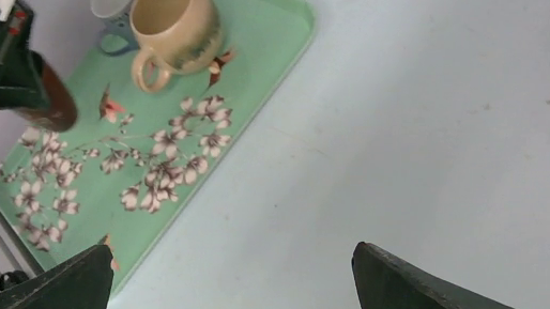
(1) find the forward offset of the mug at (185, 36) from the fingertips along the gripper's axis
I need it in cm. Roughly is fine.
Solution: 35 centimeters in the pointing direction.
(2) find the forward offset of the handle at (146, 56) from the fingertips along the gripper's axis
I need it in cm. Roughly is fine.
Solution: 35 centimeters in the pointing direction.
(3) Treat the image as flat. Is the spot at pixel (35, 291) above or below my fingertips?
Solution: In the image, the spot at pixel (35, 291) is below the fingertips.
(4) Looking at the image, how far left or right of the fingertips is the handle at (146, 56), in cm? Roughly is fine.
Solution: Estimate: 10 centimeters left.
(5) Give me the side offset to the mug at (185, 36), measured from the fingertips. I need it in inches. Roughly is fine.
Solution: Close to 2 inches left.
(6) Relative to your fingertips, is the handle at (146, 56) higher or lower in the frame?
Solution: The handle at (146, 56) is higher in the frame.
